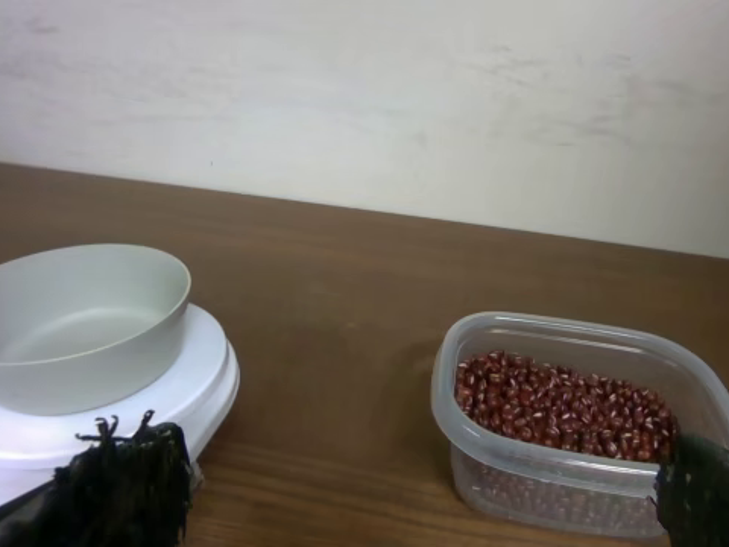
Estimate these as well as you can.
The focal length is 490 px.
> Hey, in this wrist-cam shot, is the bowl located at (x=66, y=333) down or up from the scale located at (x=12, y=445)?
up
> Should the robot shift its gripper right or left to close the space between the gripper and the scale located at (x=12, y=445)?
left
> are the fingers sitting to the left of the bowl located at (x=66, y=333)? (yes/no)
No.
